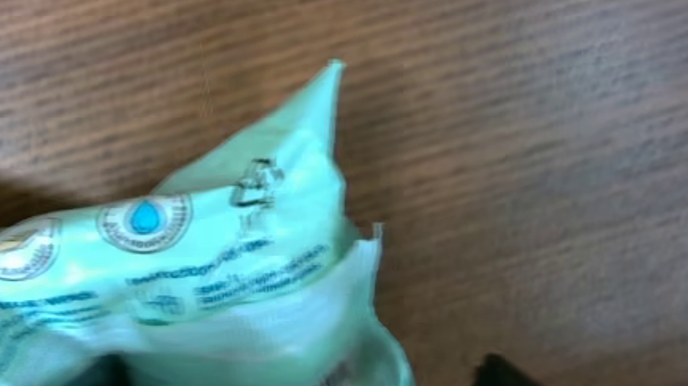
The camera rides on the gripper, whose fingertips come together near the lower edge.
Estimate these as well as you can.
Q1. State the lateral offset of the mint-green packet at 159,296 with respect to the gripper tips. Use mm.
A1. 22 mm left

